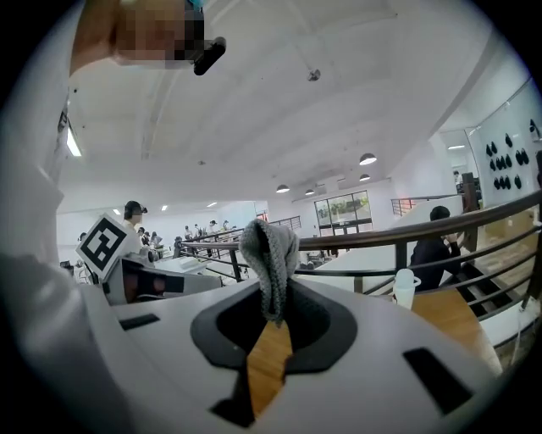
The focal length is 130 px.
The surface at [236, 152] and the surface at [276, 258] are 402 cm apart.
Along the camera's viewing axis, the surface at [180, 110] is 174 cm out.
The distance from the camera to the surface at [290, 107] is 236 cm.
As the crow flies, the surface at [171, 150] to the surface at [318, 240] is 387 cm.
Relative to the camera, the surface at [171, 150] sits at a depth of 256 cm.
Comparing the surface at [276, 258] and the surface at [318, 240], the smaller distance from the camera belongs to the surface at [276, 258].
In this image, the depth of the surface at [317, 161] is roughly 459 cm.
